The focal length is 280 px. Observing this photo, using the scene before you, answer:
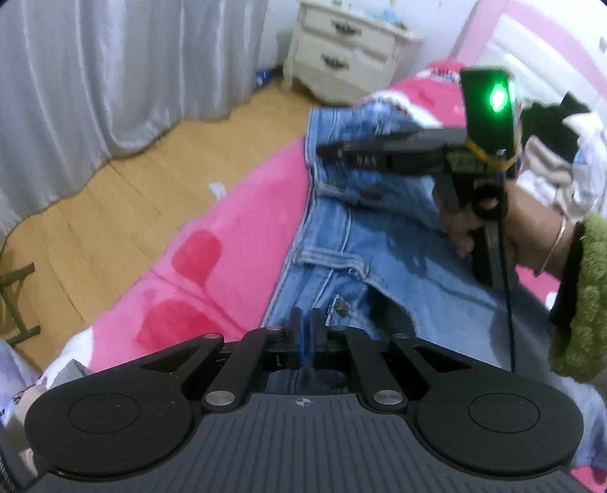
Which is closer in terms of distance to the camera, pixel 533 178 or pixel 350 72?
pixel 533 178

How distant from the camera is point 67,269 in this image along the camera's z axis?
599 millimetres

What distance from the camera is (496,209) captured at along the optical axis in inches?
6.88

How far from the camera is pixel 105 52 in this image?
534 millimetres

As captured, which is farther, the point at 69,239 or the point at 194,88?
the point at 194,88

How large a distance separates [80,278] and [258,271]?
0.716m

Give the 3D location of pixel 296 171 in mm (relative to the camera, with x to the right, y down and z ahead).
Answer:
(-8, -75, 265)

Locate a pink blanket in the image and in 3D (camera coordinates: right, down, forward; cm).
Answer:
(227, 235), at (-5.7, -1.0, 20.6)

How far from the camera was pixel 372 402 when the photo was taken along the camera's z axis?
0.059 meters

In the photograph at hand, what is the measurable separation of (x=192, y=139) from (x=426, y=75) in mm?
858

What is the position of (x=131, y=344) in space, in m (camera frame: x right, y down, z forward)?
(-0.106, 0.058, 0.143)

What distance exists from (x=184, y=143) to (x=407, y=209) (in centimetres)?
97.8

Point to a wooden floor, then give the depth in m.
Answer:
[114,212], 0.735 m

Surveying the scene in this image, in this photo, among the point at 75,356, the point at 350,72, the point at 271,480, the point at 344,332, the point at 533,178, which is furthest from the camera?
the point at 350,72

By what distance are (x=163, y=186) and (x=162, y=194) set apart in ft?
0.122

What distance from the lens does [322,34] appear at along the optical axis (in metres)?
1.016

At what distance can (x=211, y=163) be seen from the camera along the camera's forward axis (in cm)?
93.5

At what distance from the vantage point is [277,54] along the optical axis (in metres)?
1.290

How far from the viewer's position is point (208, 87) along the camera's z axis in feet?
3.156
